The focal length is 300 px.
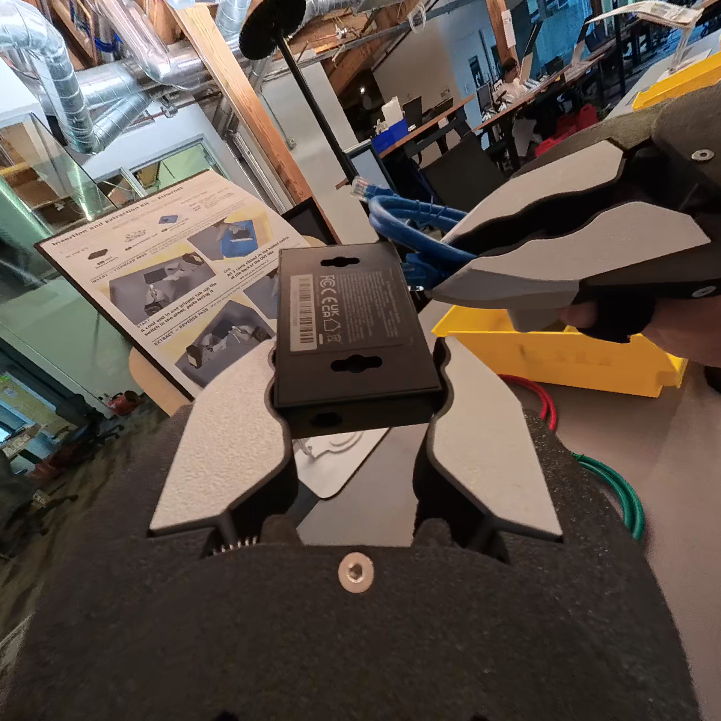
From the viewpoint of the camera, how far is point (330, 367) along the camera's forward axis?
100 millimetres

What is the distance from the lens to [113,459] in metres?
3.961

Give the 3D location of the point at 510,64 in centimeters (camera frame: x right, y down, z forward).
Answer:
(195.6, -384.7, 393.5)

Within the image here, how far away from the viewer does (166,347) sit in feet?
1.273

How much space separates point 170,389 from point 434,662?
16.69 inches

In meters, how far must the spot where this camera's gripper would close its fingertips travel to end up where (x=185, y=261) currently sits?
0.405

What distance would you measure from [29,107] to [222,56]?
1.390 metres

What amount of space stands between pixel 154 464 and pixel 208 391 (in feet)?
0.089

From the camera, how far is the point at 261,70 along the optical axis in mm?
3141

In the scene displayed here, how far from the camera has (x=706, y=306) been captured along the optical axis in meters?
0.129

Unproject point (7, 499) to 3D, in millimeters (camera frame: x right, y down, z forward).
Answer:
(-3507, 1378, 3003)

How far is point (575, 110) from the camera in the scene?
13.535 feet

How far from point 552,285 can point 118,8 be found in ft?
12.250

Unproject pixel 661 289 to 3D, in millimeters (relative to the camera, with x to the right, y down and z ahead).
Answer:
(105, -25, 105)

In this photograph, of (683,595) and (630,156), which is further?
(683,595)

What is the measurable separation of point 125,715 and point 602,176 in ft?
0.645

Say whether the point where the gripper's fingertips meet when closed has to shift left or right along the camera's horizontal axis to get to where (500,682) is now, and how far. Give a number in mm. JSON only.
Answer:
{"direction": "right", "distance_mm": 19}

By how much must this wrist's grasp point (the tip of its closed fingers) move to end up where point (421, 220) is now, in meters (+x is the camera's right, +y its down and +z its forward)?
(0.037, -0.074, 0.034)

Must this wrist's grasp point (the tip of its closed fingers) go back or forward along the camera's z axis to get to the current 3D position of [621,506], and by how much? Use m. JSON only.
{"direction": "forward", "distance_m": 0.143}

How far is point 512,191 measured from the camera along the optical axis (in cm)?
13.9

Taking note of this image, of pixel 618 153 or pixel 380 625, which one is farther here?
pixel 618 153

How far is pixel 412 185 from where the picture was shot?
2.696 metres

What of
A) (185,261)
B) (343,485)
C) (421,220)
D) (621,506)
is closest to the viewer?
(421,220)

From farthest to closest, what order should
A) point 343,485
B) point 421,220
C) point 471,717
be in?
point 343,485 → point 421,220 → point 471,717

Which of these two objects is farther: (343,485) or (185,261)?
(343,485)

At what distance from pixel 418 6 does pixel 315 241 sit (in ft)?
23.492

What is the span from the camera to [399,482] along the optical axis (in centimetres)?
43.7
